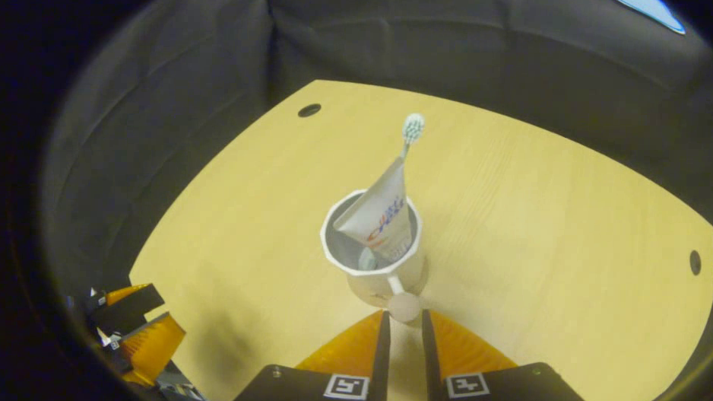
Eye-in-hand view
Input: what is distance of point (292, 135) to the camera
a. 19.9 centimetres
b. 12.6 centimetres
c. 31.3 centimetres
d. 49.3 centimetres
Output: d
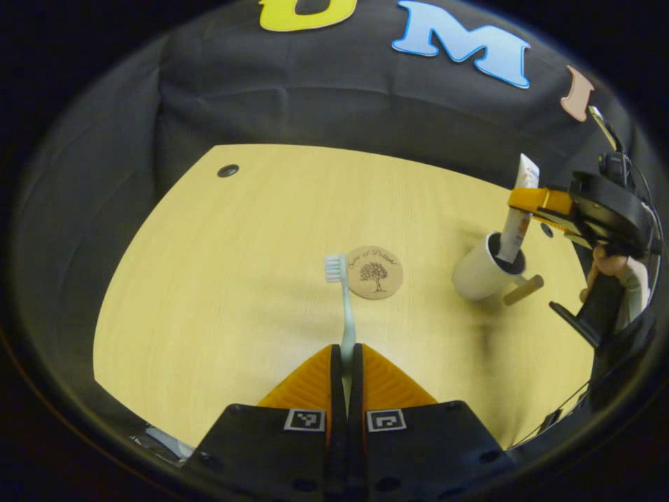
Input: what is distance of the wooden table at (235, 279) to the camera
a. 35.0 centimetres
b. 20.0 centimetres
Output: a
